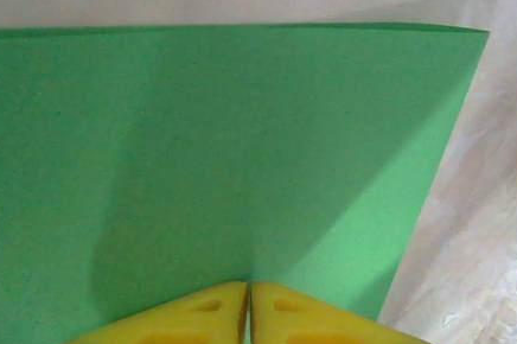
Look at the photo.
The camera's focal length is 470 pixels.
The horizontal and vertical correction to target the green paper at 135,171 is 0.016 m to the left and 0.038 m up.
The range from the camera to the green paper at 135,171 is 0.066 m.
